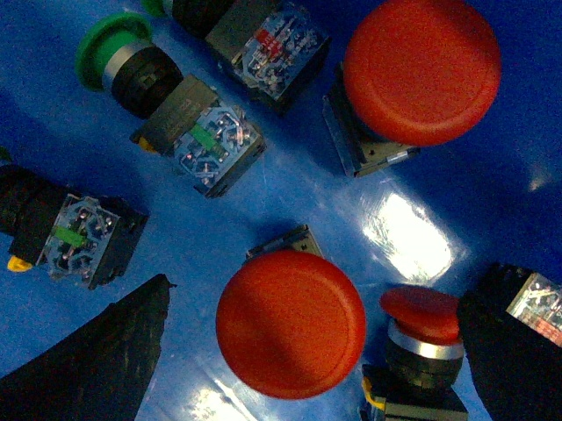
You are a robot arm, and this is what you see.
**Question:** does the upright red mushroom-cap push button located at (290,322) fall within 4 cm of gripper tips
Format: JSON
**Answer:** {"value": true}

